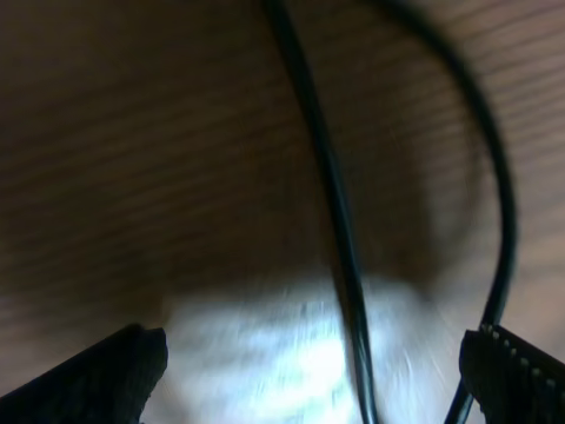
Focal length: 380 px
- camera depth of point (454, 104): 9.4 cm
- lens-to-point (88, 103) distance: 9.1 cm
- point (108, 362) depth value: 8.0 cm
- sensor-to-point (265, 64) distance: 9.0 cm
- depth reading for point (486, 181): 9.9 cm
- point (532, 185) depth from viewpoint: 10.0 cm
